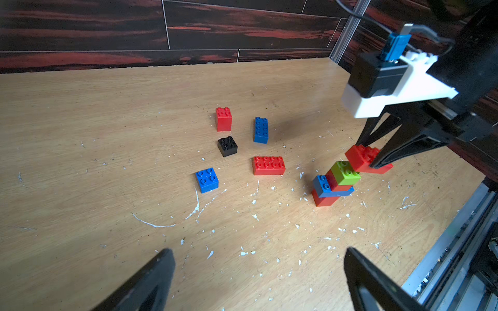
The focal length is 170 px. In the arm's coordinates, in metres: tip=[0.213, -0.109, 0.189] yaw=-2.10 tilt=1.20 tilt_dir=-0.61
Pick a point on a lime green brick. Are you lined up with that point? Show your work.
Lime green brick: pixel (345, 172)
Spot straight below the gripper: (226, 293)
Gap right in the image ~ 0.162 m
Gap up in the image ~ 0.137 m
Image right, in the arm's axes = (cos(yaw), sin(yaw)) = (cos(-2.10), sin(-2.10)) = (-0.505, -0.863)
Image up, in the arm's axes = (-sin(yaw), cos(yaw)) = (0.863, -0.505)
Move = gap right * image right + gap up * image up = 0.162 * (-0.505, -0.863) + 0.137 * (0.863, -0.505) = (0.036, -0.209) m
New position = tip + move = (0.213, -0.109) + (0.036, -0.209) = (0.249, -0.318) m
Distance to move = sqrt(0.036**2 + (-0.209)**2) = 0.212 m
Lined up (within 0.02 m)? 0.212 >= 0.02, so no
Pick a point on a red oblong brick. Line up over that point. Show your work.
Red oblong brick: pixel (361, 157)
Spot straight below the gripper: (226, 293)
Gap right in the image ~ 0.157 m
Gap up in the image ~ 0.131 m
Image right, in the arm's axes = (cos(yaw), sin(yaw)) = (cos(-2.10), sin(-2.10)) = (-0.505, -0.863)
Image up, in the arm's axes = (-sin(yaw), cos(yaw)) = (0.863, -0.505)
Move = gap right * image right + gap up * image up = 0.157 * (-0.505, -0.863) + 0.131 * (0.863, -0.505) = (0.034, -0.202) m
New position = tip + move = (0.213, -0.109) + (0.034, -0.202) = (0.247, -0.311) m
Distance to move = sqrt(0.034**2 + (-0.202)**2) = 0.205 m
Lined up to begin with (within 0.02 m)? 0.205 >= 0.02, so no
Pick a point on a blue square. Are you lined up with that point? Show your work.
Blue square: pixel (206, 179)
Spot straight below the gripper: (226, 293)
Gap right in the image ~ -0.051 m
Gap up in the image ~ 0.147 m
Image right, in the arm's axes = (cos(yaw), sin(yaw)) = (cos(-2.10), sin(-2.10)) = (-0.505, -0.863)
Image up, in the arm's axes = (-sin(yaw), cos(yaw)) = (0.863, -0.505)
Move = gap right * image right + gap up * image up = -0.051 * (-0.505, -0.863) + 0.147 * (0.863, -0.505) = (0.153, -0.030) m
New position = tip + move = (0.213, -0.109) + (0.153, -0.030) = (0.366, -0.139) m
Distance to move = sqrt(0.153**2 + (-0.030)**2) = 0.156 m
Lined up (within 0.02 m)? 0.156 >= 0.02, so no
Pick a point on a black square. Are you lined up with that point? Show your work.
Black square: pixel (227, 145)
Spot straight below the gripper: (226, 293)
Gap right in the image ~ -0.023 m
Gap up in the image ~ 0.226 m
Image right, in the arm's axes = (cos(yaw), sin(yaw)) = (cos(-2.10), sin(-2.10)) = (-0.505, -0.863)
Image up, in the arm's axes = (-sin(yaw), cos(yaw)) = (0.863, -0.505)
Move = gap right * image right + gap up * image up = -0.023 * (-0.505, -0.863) + 0.226 * (0.863, -0.505) = (0.207, -0.094) m
New position = tip + move = (0.213, -0.109) + (0.207, -0.094) = (0.420, -0.203) m
Distance to move = sqrt(0.207**2 + (-0.094)**2) = 0.227 m
Lined up (within 0.02 m)? 0.227 >= 0.02, so no
